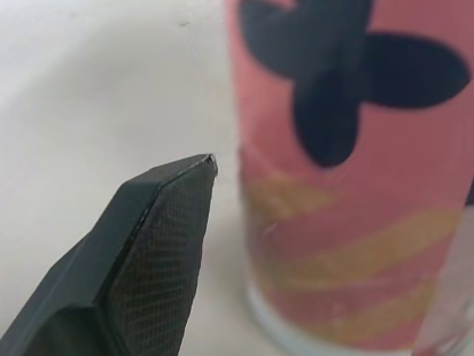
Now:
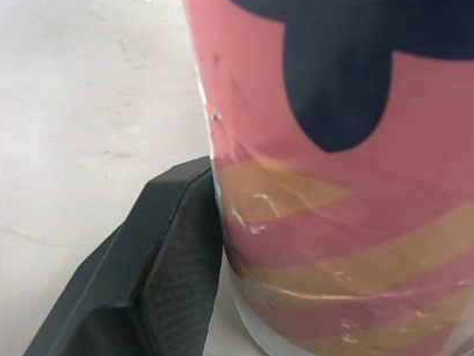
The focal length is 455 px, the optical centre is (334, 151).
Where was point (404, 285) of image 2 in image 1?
moved
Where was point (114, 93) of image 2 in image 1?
[210, 126]
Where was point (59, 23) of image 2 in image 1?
[165, 68]
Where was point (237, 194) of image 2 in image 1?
moved
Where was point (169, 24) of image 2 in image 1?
hidden
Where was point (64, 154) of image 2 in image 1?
hidden
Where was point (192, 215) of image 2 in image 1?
on the gripper
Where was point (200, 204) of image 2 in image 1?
on the gripper
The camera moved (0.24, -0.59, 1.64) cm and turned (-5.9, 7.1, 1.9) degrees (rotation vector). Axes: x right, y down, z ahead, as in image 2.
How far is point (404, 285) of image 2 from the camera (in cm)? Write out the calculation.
Match in image 1: it moved, so can't triangulate
Depth ≈ 6.1 cm
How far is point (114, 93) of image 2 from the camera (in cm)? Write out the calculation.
Match in image 1: (210, 126)
Lens distortion: small
Corrected for the turn = (210, 126) rotated by (5.9, -7.1, -1.9) degrees = (144, 82)
Shift in x = 144 - 114 = 30 px
Pixels from centre = 144 - 334 = -190 px
Depth = (focal length * move right - pixels from centre * move ahead) / shift = (455 * 0.24 - (-190) * 1.64) / 30 = (109.2 - (-311.6)) / 30 = 420.8 / 30 = 14.0 cm
